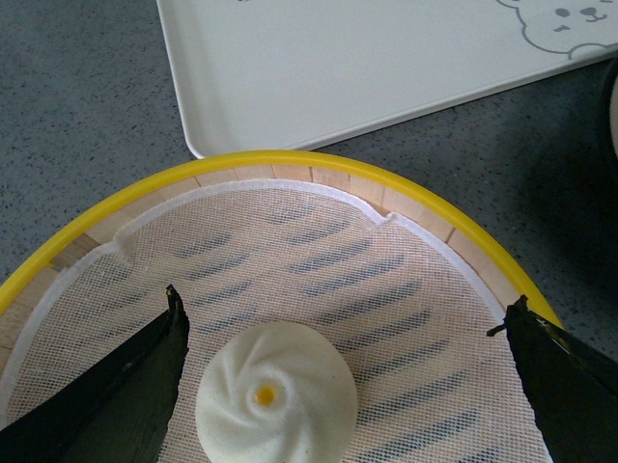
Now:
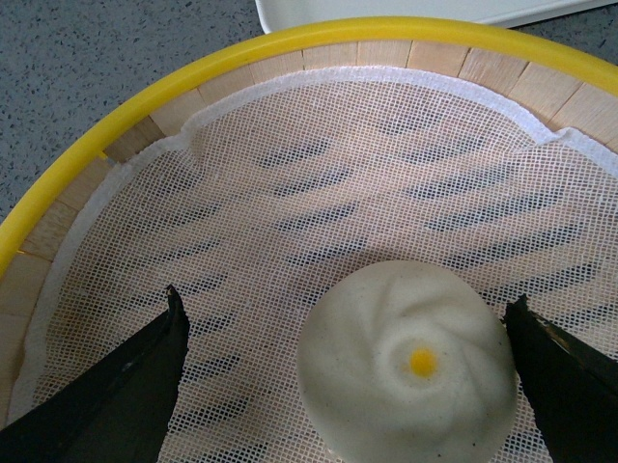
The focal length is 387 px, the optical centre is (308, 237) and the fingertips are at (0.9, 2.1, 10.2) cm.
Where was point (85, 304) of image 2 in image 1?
[40, 379]
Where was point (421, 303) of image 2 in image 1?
[271, 353]
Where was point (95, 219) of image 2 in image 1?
[48, 311]
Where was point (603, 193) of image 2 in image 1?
[428, 256]
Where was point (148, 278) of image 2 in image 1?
[92, 353]
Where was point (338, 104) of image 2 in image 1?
[234, 206]
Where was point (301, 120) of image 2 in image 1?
[208, 220]
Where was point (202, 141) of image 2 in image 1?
[132, 243]
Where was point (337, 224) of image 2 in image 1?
[237, 297]
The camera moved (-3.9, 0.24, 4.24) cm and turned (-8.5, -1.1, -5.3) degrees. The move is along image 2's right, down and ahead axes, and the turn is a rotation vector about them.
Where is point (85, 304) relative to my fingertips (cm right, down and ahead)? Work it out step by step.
In image 1: (40, 379)
Lens distortion: small
Without the rotation = (40, 379) rotated by (8.5, 1.1, 5.3) degrees = (52, 292)
Parallax in x = 52 - 85 = -33 px
Pixels from centre = 52 - 308 = -256 px
Depth = (focal length · move right - pixels from centre · move ahead) / parallax = (387 · (-3.9) - (-256) · 4.24) / (-33) = (-1509.3 - (-1085.44)) / (-33) = -423.86 / (-33) = 12.8 cm
Right of the camera = (x - centre x) · depth / focal length = (85 - 308) · 12.8 / 387 = -7.4 cm
Down from the camera = (y - centre y) · depth / focal length = (304 - 237) · 12.8 / 387 = 2.2 cm
From the fingertips = (right, down, depth) - fingertips = (-7.4, 2.2, 12.8) - (0.9, 2.1, 10.2) = (-8.3, 0.1, 2.6) cm
If I closed now, would that point be between the fingertips? no
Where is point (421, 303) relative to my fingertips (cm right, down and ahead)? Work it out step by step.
In image 1: (271, 353)
Lens distortion: small
Without the rotation = (271, 353) rotated by (8.5, 1.1, 5.3) degrees = (272, 289)
Parallax in x = 272 - 421 = -149 px
Pixels from centre = 272 - 308 = -36 px
Depth = (focal length · move right - pixels from centre · move ahead) / parallax = (387 · (-3.9) - (-36) · 4.24) / (-149) = (-1509.3 - (-152.64)) / (-149) = -1356.66 / (-149) = 9.1 cm
Right of the camera = (x - centre x) · depth / focal length = (421 - 308) · 9.1 / 387 = 2.7 cm
Down from the camera = (y - centre y) · depth / focal length = (303 - 237) · 9.1 / 387 = 1.6 cm
From the fingertips = (right, down, depth) - fingertips = (2.7, 1.6, 9.1) - (0.9, 2.1, 10.2) = (1.8, -0.5, -1.1) cm
If I closed now, would that point be between the fingertips? maybe
